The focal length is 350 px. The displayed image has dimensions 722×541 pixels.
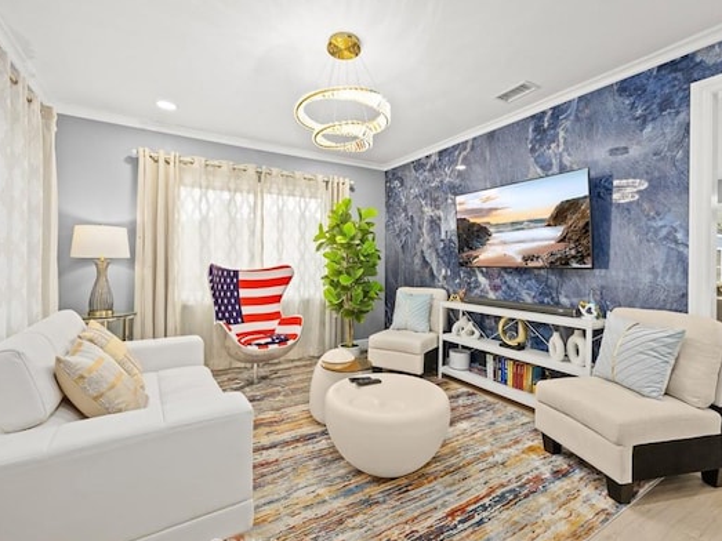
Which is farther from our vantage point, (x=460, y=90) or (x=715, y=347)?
(x=460, y=90)

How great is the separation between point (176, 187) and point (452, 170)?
2962 mm

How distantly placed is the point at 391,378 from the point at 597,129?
8.00 feet

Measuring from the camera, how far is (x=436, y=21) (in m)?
1.98

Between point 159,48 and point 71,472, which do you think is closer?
point 71,472

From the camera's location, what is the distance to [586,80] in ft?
8.54

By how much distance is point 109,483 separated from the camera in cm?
119

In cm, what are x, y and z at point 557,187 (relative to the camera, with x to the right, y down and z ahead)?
(159, -68, 278)

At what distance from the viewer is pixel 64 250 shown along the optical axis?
3.24 meters

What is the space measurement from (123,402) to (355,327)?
3527 mm

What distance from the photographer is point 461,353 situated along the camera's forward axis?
348 centimetres

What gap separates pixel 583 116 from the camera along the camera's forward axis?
271 centimetres

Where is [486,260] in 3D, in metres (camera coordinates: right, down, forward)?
(1.26, -0.11, 3.45)

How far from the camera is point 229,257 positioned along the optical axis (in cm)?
388

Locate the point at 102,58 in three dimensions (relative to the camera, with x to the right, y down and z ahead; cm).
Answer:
(-180, -148, 245)

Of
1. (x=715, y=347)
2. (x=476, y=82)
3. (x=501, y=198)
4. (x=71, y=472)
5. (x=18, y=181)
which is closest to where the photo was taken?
(x=71, y=472)

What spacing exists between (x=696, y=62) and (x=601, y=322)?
1.75m

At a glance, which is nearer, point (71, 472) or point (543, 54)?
point (71, 472)

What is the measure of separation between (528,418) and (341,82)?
9.63 ft

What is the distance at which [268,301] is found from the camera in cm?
386

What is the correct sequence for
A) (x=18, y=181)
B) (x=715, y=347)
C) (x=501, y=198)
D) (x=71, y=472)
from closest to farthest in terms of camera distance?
1. (x=71, y=472)
2. (x=715, y=347)
3. (x=18, y=181)
4. (x=501, y=198)

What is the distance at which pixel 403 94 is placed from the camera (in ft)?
9.43

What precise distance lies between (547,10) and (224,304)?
3.48 m
